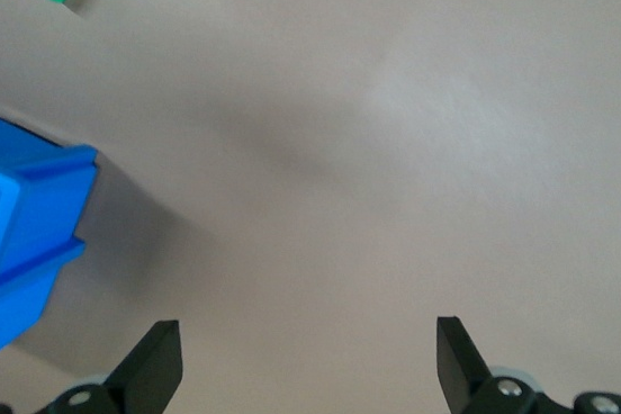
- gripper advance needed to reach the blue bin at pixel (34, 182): 24.2 cm
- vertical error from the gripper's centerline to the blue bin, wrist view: 1.8 cm up
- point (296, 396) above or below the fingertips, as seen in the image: below
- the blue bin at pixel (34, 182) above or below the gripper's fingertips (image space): above
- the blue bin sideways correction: 26.8 cm to the left
